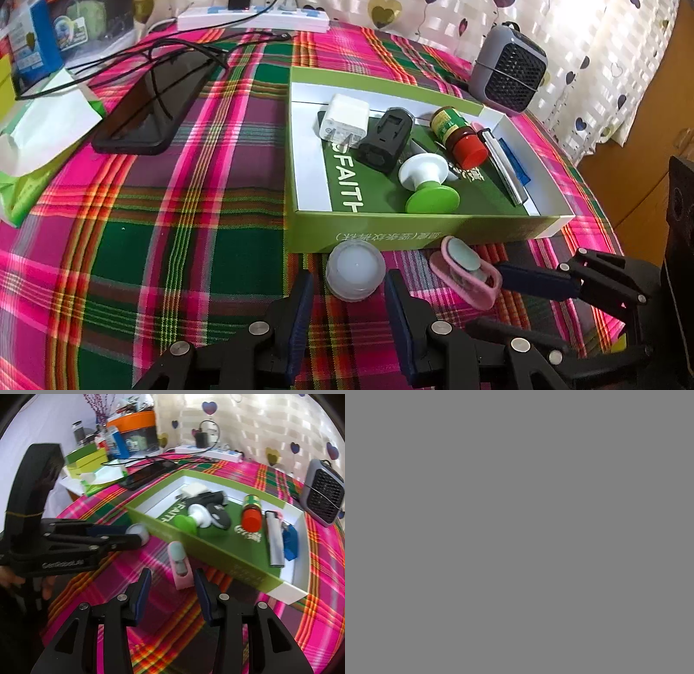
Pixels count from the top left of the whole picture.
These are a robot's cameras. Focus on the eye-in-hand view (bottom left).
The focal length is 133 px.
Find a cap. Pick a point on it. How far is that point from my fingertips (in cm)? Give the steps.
Where the fingertips would meet: pixel (172, 574), depth ≈ 12.9 cm
Cap: pixel (142, 532), depth ≈ 16.1 cm
Forward = object depth − fingertip depth = 16.1 − 12.9 = 3.2 cm
Right of the fingertips ≈ -3.7 cm
Down from the fingertips ≈ -4.4 cm
Total distance = √(forward² + right² + down²) = √(3.2² + (-3.7)² + (-4.4)²) = 6.6 cm
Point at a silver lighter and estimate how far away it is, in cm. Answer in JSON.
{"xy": [274, 540], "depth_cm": 12.6}
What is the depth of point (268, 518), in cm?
13.8
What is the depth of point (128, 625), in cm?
6.4
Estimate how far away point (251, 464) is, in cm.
34.8
